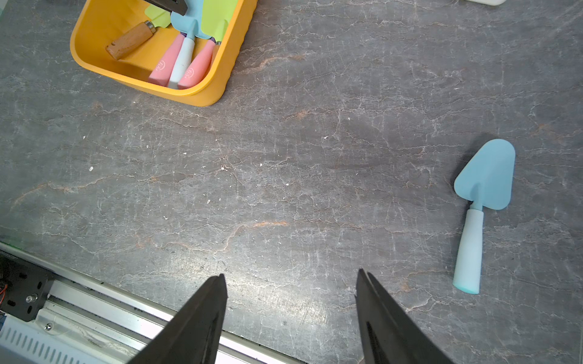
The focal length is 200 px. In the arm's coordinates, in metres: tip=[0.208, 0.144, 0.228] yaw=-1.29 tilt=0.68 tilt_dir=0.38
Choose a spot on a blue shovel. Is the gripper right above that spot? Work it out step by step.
Blue shovel: pixel (482, 185)
Spot straight below the gripper: (299, 245)
Gap right in the image ~ 0.262 m
Gap up in the image ~ 0.083 m
Image right, in the arm's axes = (cos(yaw), sin(yaw)) = (cos(-1.29), sin(-1.29)) = (0.277, -0.961)
Image up, in the arm's axes = (-sin(yaw), cos(yaw)) = (0.961, 0.277)
Move = gap right * image right + gap up * image up = 0.262 * (0.277, -0.961) + 0.083 * (0.961, 0.277) = (0.152, -0.229) m
Target = tip + move = (0.208, 0.144) + (0.152, -0.229) = (0.360, -0.085) m
Length of the move = sqrt(0.152**2 + (-0.229)**2) = 0.275 m
Lined up (within 0.02 m)? 0.275 >= 0.02, so no
